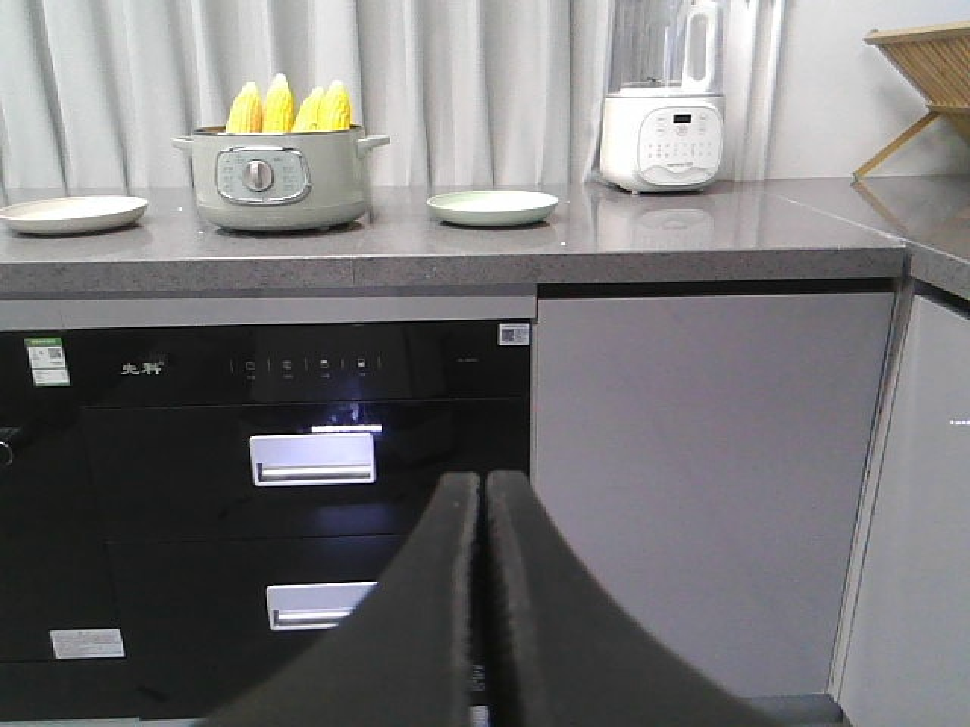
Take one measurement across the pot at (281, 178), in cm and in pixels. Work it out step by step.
Physical size ≈ 23.7 cm
Edge pixels: (193, 179), (369, 178)
Size in pixels = √((369 − 193)² + (179 − 178)²) = 176 px
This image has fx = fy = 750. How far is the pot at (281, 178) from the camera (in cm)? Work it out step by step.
Distance from the camera = focal length × physical size ÷ size in pixels = 750 × 23.7 ÷ 176 = 101.0 cm
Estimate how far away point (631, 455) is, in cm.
103.5
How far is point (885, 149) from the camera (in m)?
1.506
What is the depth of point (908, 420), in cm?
96.1
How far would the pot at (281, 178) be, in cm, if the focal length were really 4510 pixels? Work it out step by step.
Distance from the camera = focal length × physical size ÷ size in pixels = 4510 × 23.7 ÷ 176 = 607.3 cm
